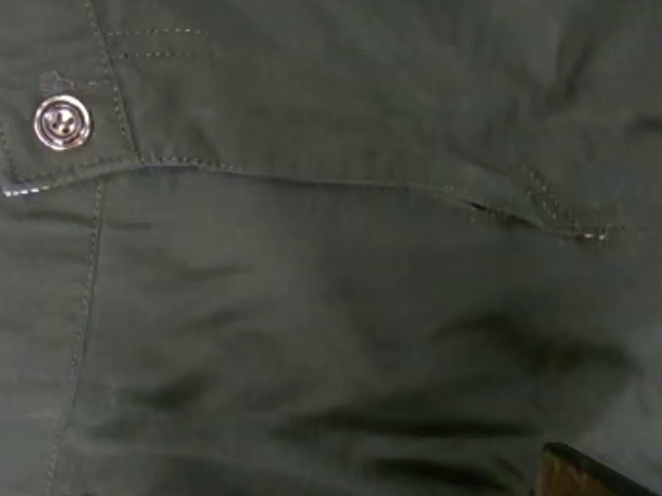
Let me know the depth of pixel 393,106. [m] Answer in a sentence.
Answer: Pixel 393,106 has a depth from the camera of 0.214 m.
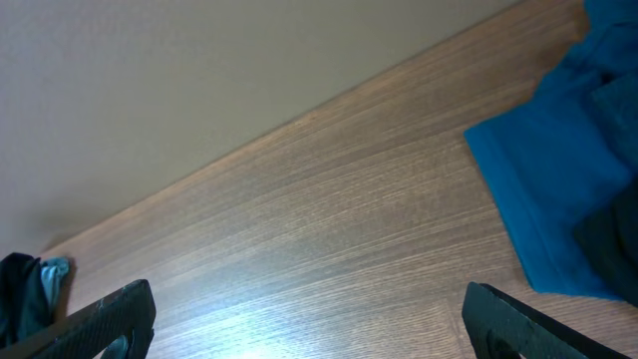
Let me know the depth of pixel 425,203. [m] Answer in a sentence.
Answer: Pixel 425,203 has a depth from the camera of 0.329 m.
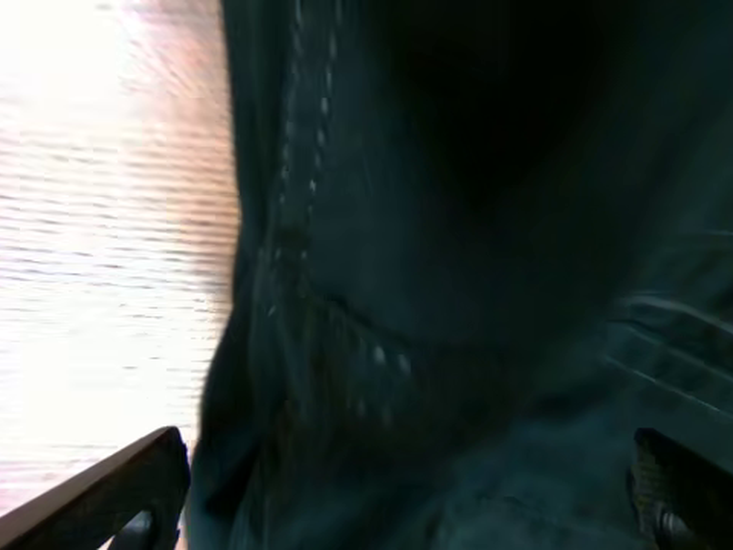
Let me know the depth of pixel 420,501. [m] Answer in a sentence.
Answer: Pixel 420,501 has a depth from the camera of 0.146 m.
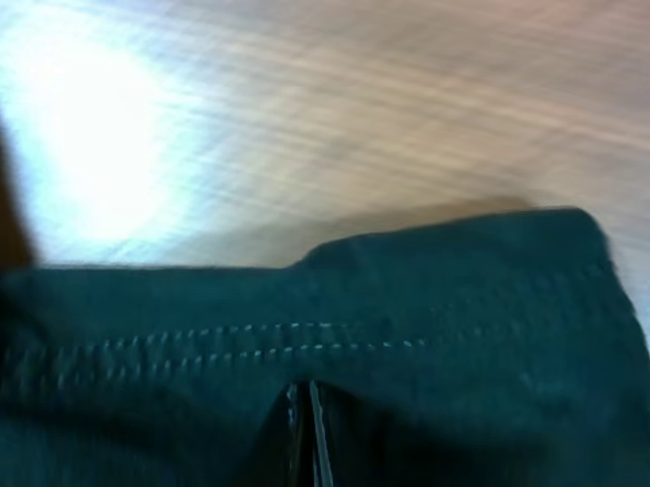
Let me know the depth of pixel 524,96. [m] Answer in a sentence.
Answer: Pixel 524,96 has a depth from the camera of 0.093 m.
